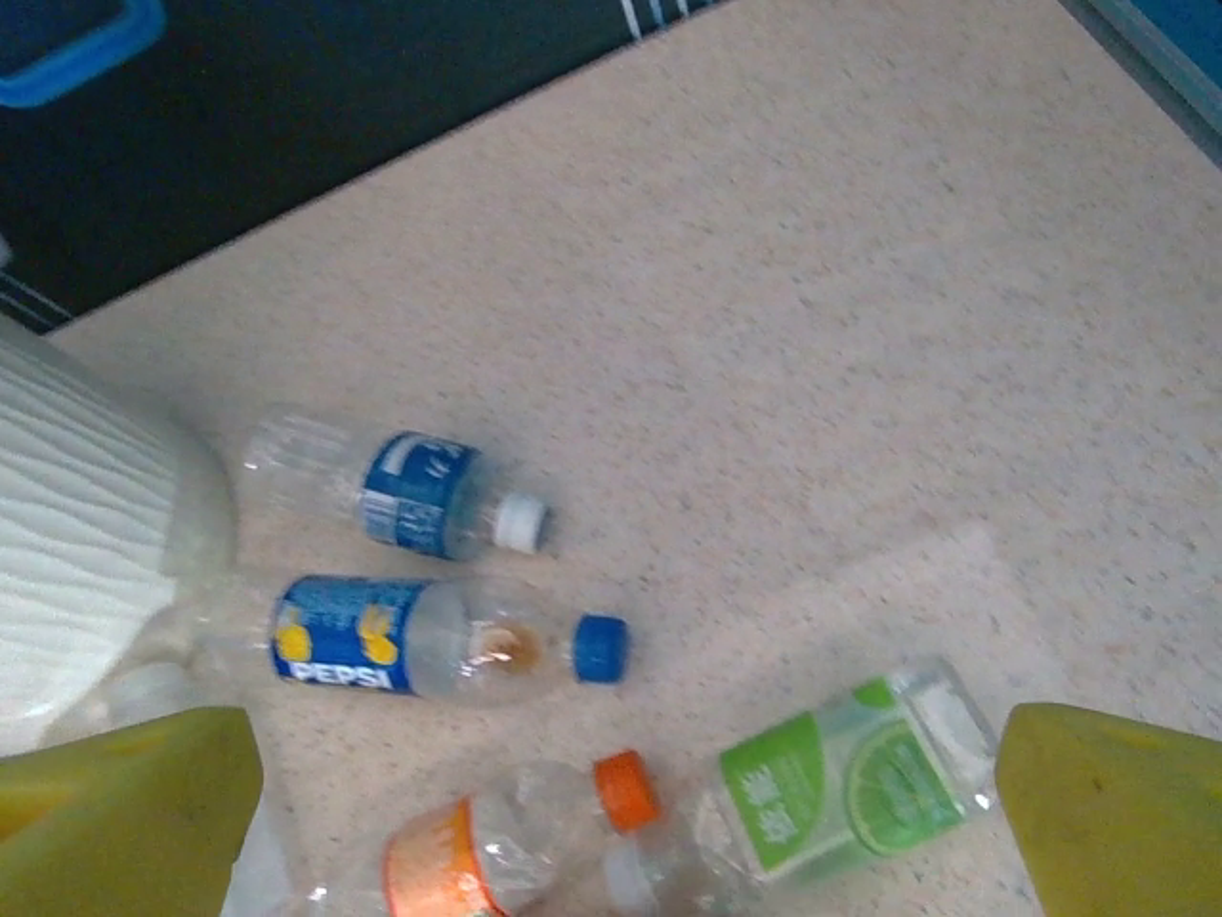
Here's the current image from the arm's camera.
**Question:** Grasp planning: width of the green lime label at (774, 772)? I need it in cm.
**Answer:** ~3.4 cm

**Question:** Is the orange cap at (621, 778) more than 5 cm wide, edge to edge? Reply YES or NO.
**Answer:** NO

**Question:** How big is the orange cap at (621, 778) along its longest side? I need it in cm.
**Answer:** ~2.9 cm

